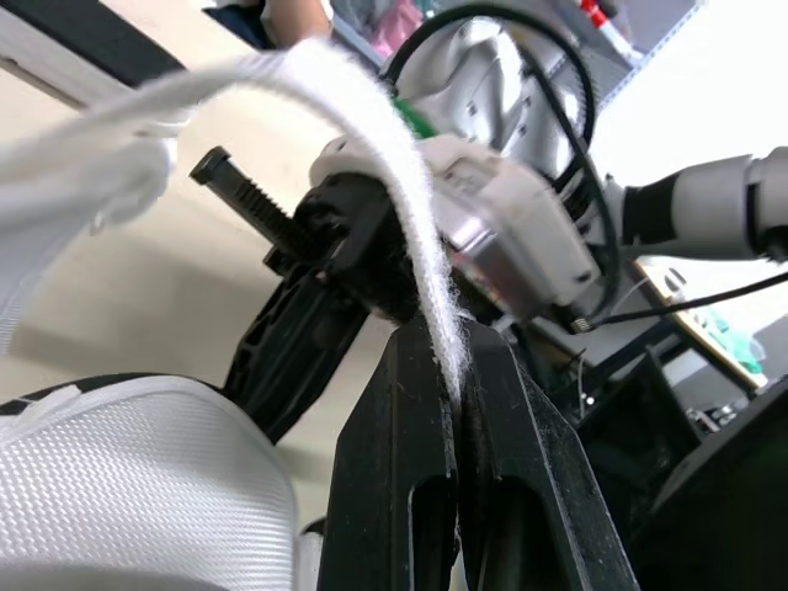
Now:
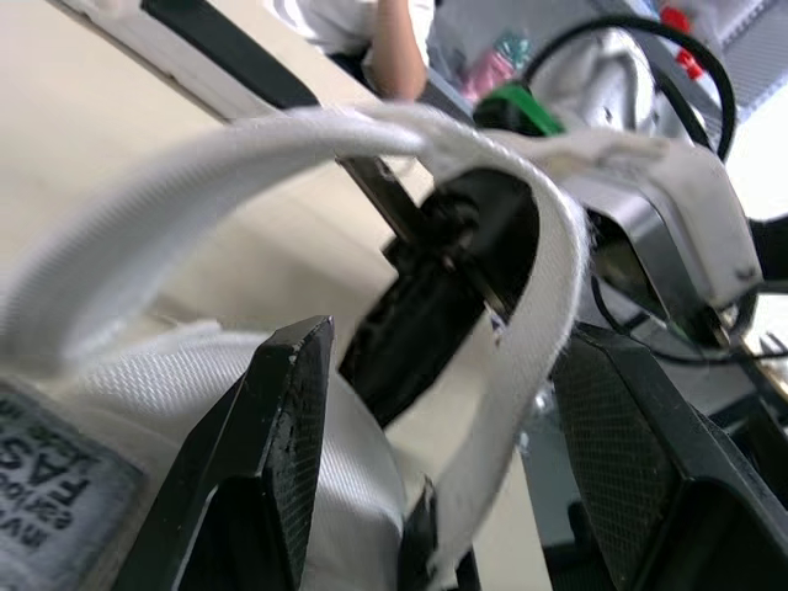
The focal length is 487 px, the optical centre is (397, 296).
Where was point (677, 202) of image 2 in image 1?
[507, 220]
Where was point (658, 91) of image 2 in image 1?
[527, 76]
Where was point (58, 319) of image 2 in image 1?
out of view
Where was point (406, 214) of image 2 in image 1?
[279, 227]
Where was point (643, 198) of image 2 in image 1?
[477, 218]
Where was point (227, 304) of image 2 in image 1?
[102, 323]
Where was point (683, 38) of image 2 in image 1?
[540, 26]
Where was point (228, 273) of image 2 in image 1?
[101, 290]
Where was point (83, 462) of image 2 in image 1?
out of view
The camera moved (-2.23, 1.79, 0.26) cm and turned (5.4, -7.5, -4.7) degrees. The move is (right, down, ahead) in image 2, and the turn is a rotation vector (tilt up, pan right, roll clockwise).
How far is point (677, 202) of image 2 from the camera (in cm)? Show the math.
Same point in image 1: (507, 220)
Lens distortion: small
With the camera's turn undone = (507, 220) rotated by (-5.4, 7.5, 4.7) degrees = (579, 277)
Parallax in x = 579 - 677 = -98 px
Pixels from centre = 579 - 397 = 182 px
Depth = (focal length * move right - pixels from centre * move ahead) / parallax = (487 * (-2.23) - 182 * 0.26) / (-98) = (-1086.01 - 47.32) / (-98) = -1133.33 / (-98) = 11.6 cm
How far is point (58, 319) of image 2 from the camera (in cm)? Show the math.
Same point in image 1: out of view, so can't triangulate
Depth: about 7.2 cm
